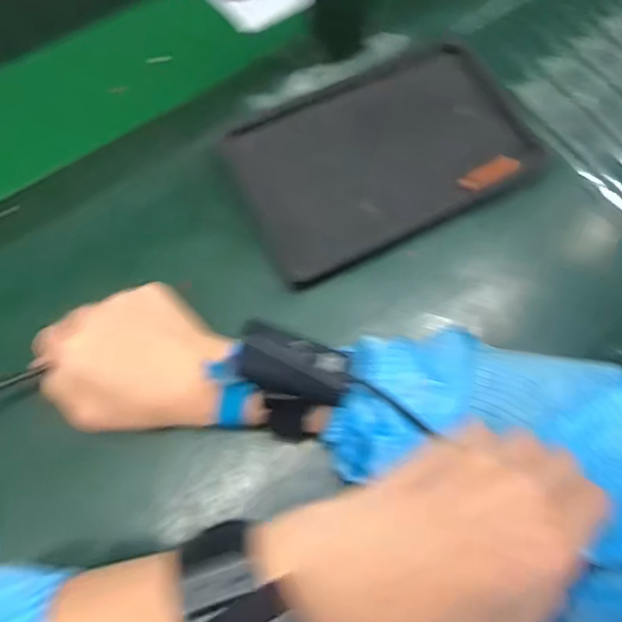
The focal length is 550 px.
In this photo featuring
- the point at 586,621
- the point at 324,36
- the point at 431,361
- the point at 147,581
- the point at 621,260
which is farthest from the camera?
the point at 324,36

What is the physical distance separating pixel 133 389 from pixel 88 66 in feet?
1.068

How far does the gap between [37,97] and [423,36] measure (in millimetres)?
356

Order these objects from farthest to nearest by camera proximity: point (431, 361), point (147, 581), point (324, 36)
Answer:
point (324, 36), point (431, 361), point (147, 581)

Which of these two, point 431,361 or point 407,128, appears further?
point 407,128

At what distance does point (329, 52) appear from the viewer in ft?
1.598

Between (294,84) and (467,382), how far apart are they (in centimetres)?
30.4

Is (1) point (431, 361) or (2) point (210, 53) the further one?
(2) point (210, 53)

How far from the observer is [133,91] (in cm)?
50.4

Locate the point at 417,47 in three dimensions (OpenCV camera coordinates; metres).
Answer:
(0.096, -0.239, 0.485)

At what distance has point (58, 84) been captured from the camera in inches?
19.74

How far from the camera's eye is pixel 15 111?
497 millimetres

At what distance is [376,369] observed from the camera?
0.343m

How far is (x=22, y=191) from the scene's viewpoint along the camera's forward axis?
0.459 meters

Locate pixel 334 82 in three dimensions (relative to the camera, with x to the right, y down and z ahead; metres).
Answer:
(0.021, -0.204, 0.480)

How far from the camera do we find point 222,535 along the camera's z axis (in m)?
0.249

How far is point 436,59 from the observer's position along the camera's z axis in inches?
18.99

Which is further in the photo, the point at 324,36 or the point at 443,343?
the point at 324,36

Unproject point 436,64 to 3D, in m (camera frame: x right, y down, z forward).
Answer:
(0.113, -0.222, 0.481)

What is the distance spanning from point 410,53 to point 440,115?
6.7cm

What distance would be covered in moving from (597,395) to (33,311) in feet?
1.319

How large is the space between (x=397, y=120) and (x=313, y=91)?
0.257 ft

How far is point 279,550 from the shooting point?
23.8cm
